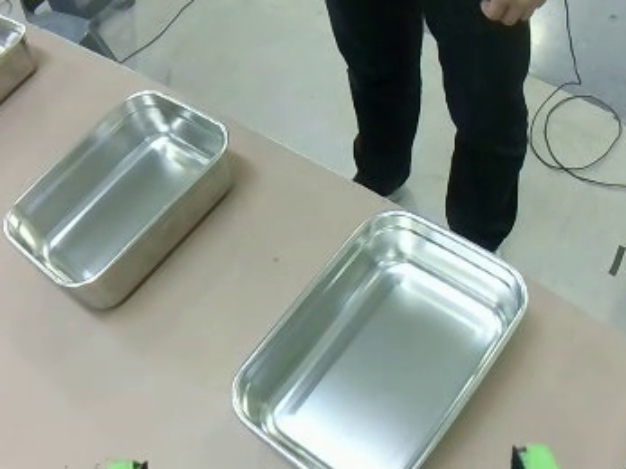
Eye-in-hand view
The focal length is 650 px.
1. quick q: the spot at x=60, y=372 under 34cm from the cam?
No.
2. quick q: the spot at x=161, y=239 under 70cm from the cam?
Yes.
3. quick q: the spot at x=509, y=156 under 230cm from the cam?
Yes.
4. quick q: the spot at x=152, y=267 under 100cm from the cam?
Yes.
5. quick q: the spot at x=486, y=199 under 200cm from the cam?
Yes.
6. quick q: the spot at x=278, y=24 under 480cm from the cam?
Yes.
